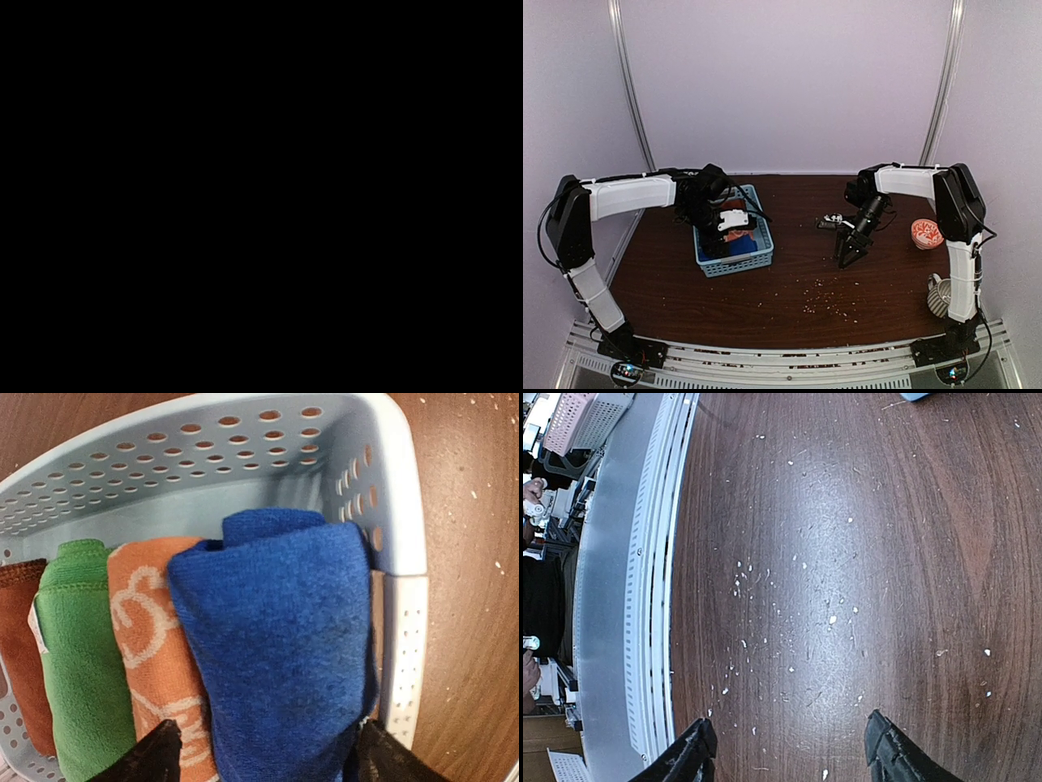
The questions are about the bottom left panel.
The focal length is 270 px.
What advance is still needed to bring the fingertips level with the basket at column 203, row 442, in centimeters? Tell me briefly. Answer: The axial distance from the jaws to the basket at column 203, row 442 is 5.3 cm.
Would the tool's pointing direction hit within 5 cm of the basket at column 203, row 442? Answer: No.
